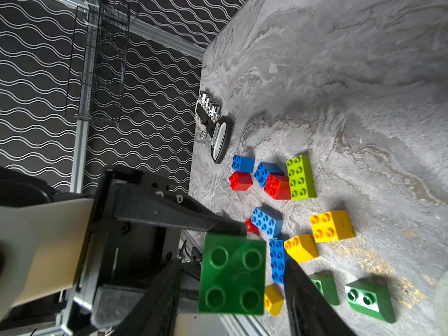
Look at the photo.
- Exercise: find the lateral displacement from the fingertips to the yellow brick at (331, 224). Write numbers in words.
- right: twelve centimetres
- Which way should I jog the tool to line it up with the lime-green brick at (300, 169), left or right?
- right
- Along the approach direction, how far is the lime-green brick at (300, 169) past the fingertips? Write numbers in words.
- twenty centimetres
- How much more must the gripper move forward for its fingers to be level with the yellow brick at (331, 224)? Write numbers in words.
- eleven centimetres
